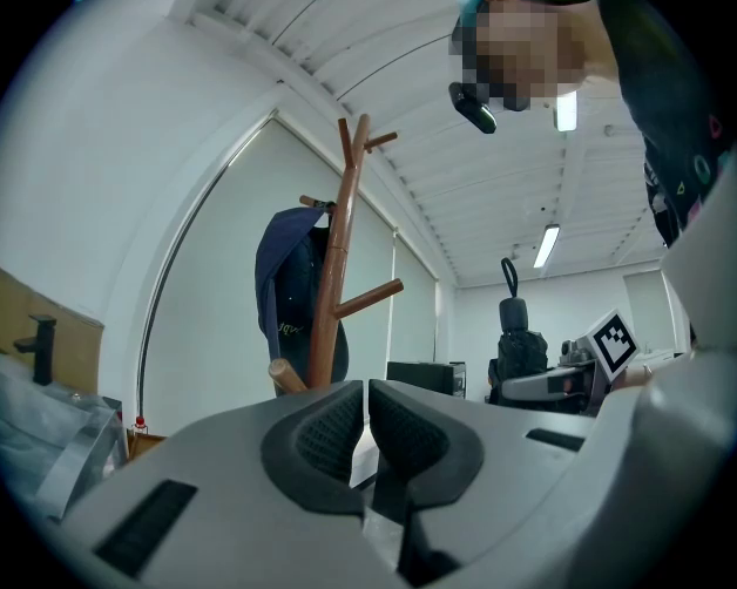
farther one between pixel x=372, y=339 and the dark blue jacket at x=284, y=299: Pixel x=372, y=339
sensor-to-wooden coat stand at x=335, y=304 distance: 231mm
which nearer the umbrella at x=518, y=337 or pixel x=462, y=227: The umbrella at x=518, y=337
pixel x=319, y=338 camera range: 212mm
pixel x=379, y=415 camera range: 91mm
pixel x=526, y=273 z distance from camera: 3387mm
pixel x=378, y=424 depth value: 91mm
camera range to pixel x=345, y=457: 80mm
